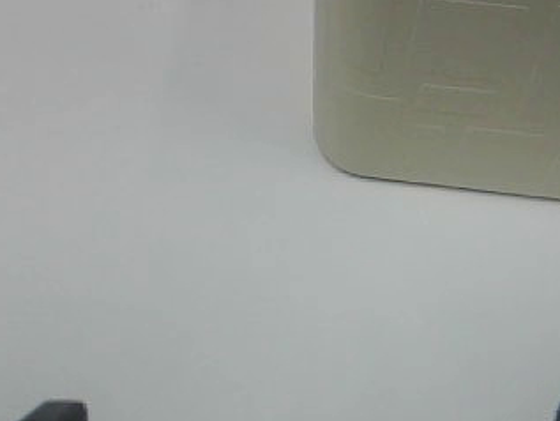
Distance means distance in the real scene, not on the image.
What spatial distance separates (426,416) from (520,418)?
0.04 meters

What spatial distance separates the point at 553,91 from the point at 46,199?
25.6 centimetres

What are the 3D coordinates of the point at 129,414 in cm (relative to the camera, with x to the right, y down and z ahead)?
(-6.5, 8.9, 38.6)

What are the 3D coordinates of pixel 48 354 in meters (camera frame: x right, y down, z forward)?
(-0.104, 0.065, 0.403)

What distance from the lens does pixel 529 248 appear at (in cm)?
45.1

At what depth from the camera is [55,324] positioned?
1.356ft

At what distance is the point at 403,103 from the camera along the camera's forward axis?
16.54 inches

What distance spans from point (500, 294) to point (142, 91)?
233 millimetres

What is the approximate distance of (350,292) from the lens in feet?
1.41

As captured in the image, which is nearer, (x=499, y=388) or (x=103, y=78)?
(x=499, y=388)

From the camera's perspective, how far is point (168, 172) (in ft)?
1.56

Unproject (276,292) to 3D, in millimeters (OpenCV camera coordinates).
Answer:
(-2, 40, 429)

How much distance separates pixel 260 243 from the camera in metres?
0.45

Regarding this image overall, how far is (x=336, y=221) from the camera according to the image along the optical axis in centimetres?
45.8

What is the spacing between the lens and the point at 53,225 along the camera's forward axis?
1.474 ft

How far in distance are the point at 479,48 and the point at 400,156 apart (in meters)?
0.08

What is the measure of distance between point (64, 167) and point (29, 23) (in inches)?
4.75

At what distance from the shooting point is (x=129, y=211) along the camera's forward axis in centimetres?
45.7

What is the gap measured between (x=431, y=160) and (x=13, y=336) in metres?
0.22

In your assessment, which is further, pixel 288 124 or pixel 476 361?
pixel 288 124
